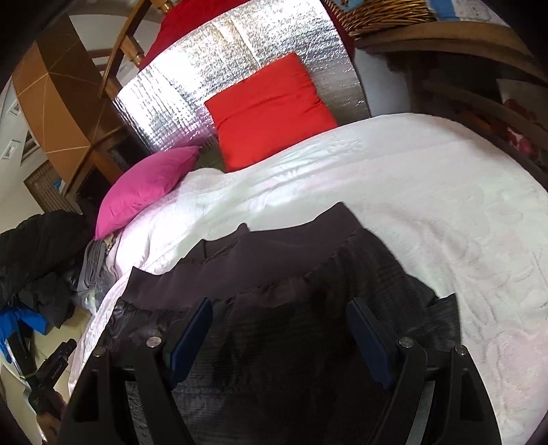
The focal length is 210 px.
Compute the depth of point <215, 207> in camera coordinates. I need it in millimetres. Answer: 475 mm.
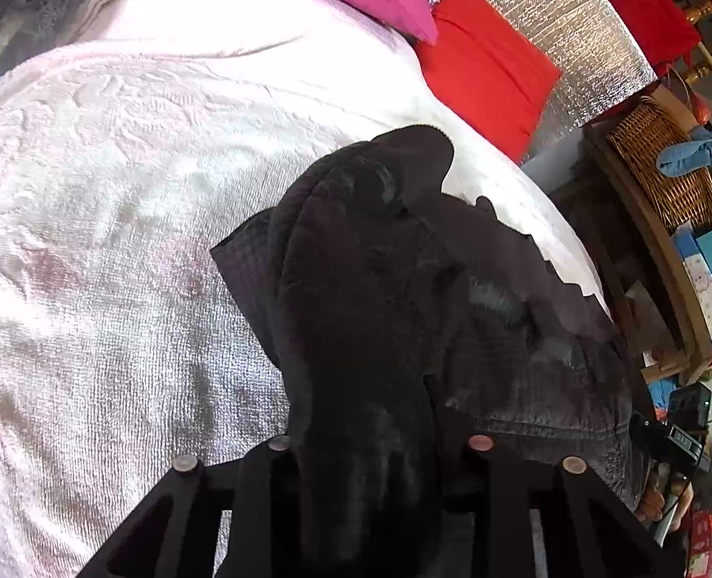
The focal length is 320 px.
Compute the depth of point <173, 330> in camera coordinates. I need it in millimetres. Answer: 118 mm.
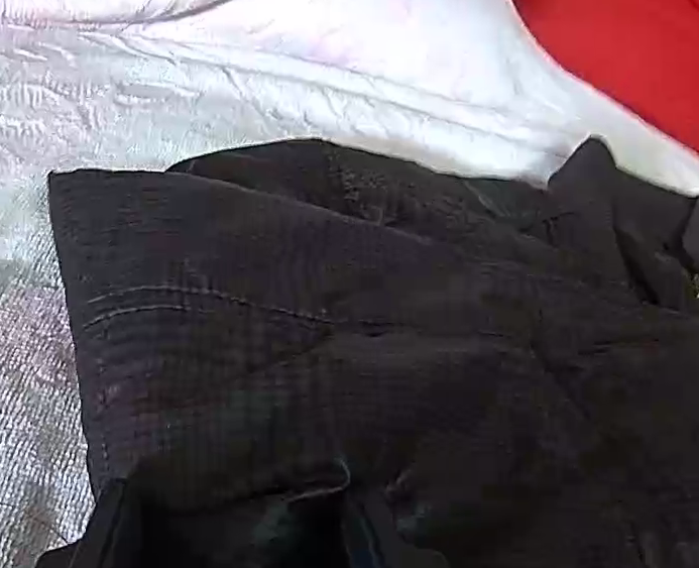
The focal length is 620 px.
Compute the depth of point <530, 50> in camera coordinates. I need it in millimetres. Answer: 484 mm.
